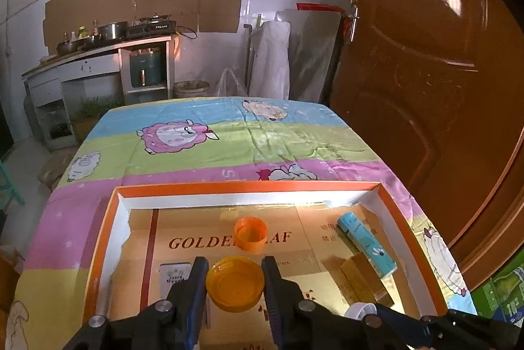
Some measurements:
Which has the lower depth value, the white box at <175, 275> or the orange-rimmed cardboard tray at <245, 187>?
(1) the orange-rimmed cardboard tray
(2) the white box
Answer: (2)
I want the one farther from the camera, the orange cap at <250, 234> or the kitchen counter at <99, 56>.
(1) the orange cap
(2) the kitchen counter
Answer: (2)
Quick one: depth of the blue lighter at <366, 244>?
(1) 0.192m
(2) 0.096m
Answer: (1)
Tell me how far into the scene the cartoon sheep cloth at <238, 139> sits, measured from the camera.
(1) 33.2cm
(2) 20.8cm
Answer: (1)
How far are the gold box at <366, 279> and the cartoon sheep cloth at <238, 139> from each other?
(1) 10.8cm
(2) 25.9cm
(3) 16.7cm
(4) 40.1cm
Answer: (2)
